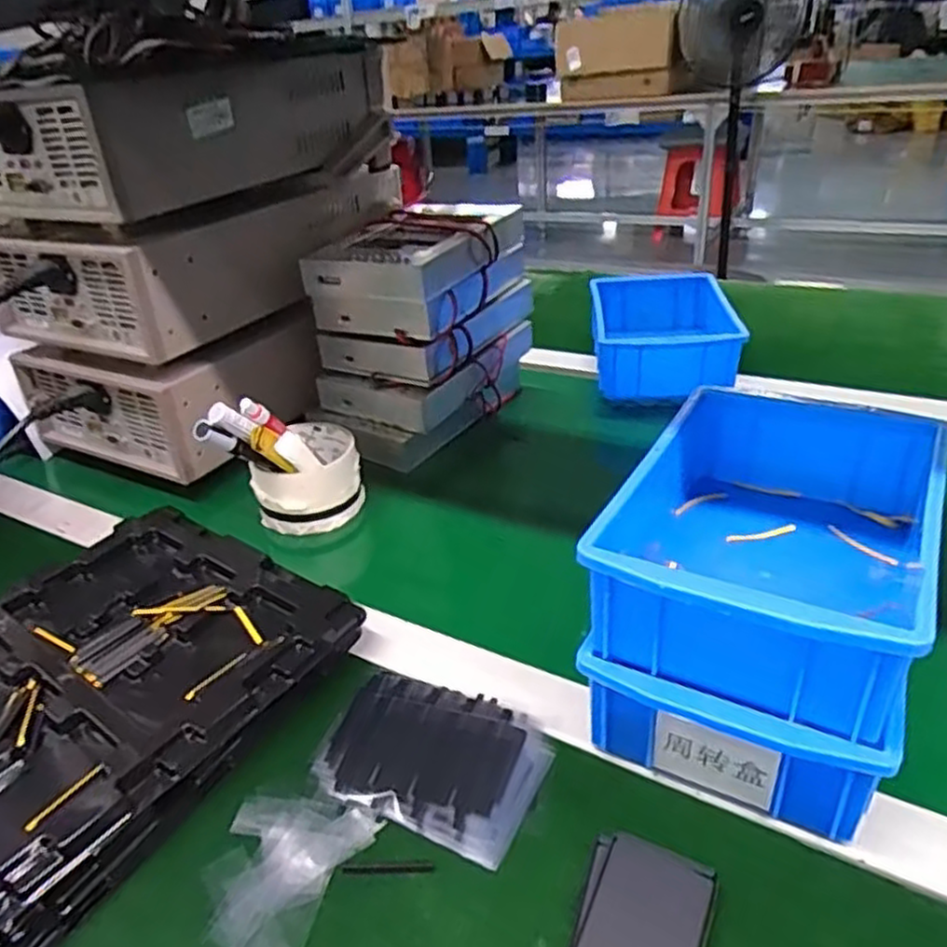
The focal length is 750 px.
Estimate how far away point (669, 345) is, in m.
0.757
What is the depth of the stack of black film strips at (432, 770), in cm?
38.6
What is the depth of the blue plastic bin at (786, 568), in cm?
37.5
